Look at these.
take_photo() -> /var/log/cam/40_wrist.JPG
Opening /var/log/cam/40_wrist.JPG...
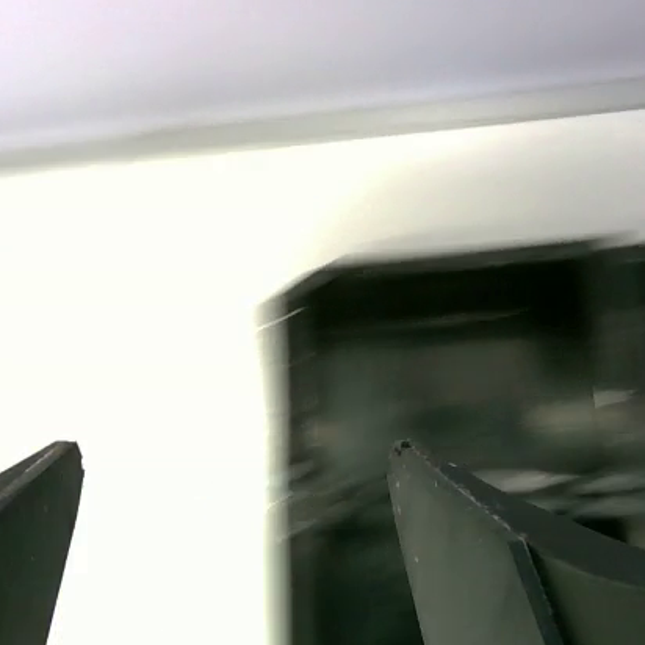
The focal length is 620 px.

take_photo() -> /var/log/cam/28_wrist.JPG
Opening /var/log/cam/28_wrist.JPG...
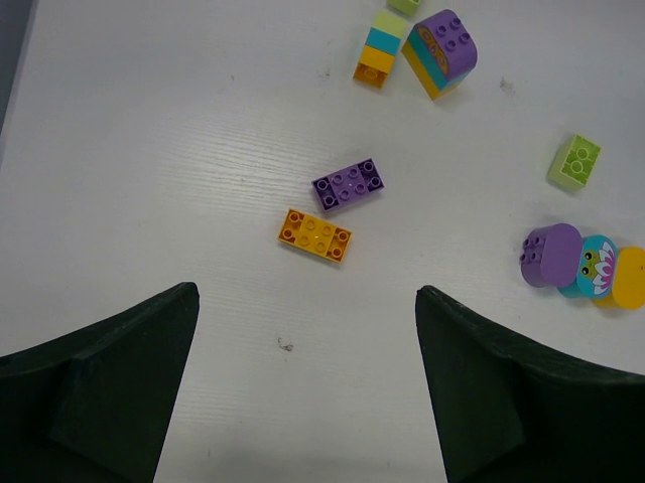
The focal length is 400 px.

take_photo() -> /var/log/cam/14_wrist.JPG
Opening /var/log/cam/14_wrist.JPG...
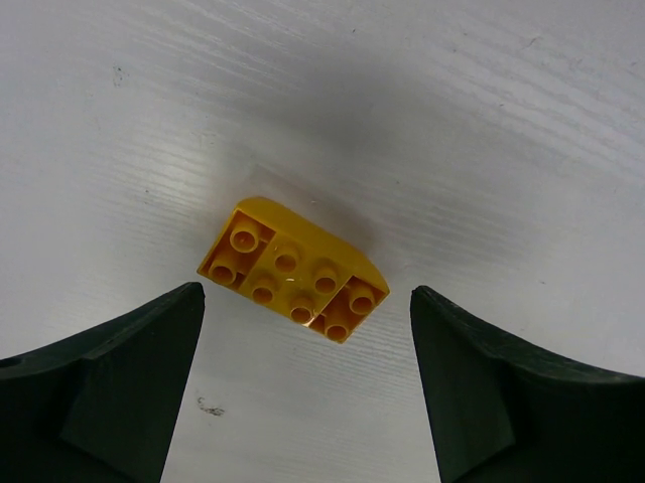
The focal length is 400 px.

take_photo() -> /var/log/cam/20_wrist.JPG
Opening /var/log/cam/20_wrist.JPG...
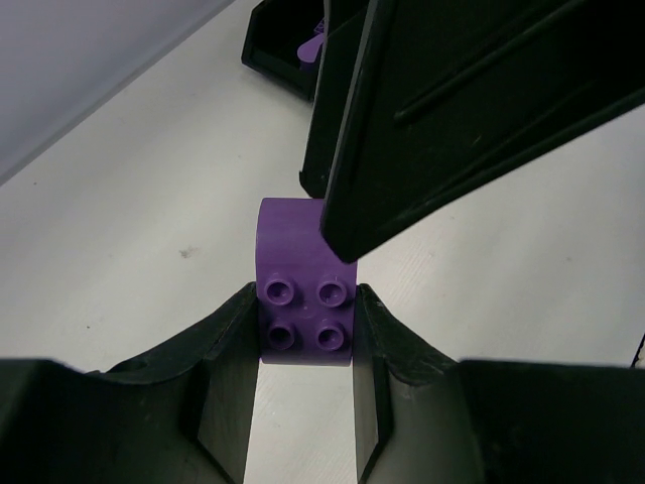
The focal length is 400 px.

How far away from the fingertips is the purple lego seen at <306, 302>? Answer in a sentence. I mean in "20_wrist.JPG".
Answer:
The distance from the fingertips to the purple lego seen at <306, 302> is 2.8 cm.
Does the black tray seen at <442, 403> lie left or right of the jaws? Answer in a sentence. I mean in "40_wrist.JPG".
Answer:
With the gripper as reference, the black tray seen at <442, 403> sits to the right.
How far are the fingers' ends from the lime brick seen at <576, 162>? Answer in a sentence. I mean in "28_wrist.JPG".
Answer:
Measured at the fingertips, my distance to the lime brick seen at <576, 162> is 37.8 cm.
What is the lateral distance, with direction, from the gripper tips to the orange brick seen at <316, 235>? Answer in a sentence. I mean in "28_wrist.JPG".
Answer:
Measured sideways from the fingers, the position of the orange brick seen at <316, 235> is 0.2 cm right.
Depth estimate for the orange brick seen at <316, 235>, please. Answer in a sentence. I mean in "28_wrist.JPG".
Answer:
Looking through the camera, the orange brick seen at <316, 235> is about 36.1 cm away.
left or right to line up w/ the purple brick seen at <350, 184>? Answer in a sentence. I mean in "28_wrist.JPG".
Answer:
Measured against the claw, the purple brick seen at <350, 184> lies right.
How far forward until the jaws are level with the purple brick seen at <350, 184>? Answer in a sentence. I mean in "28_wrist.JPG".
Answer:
Along the tool axis, the purple brick seen at <350, 184> sits beyond the tool tip by 19.7 cm.
